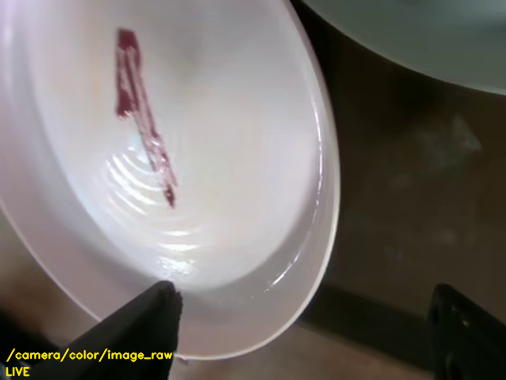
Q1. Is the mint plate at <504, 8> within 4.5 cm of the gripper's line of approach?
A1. no

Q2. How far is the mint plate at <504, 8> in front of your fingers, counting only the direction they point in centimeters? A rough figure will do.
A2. approx. 4 cm

